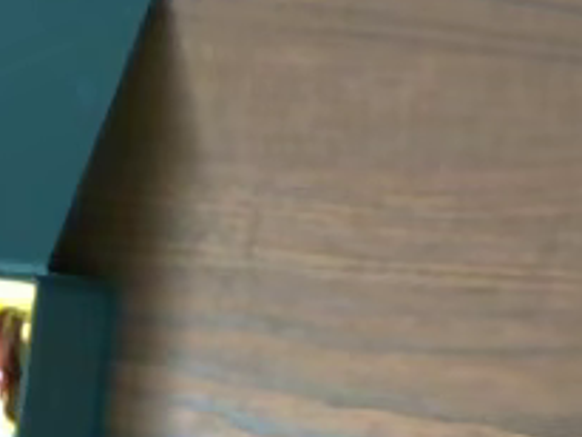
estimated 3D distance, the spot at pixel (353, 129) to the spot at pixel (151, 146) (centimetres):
9.8
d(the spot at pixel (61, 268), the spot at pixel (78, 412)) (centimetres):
7.5
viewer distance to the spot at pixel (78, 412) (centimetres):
41.8
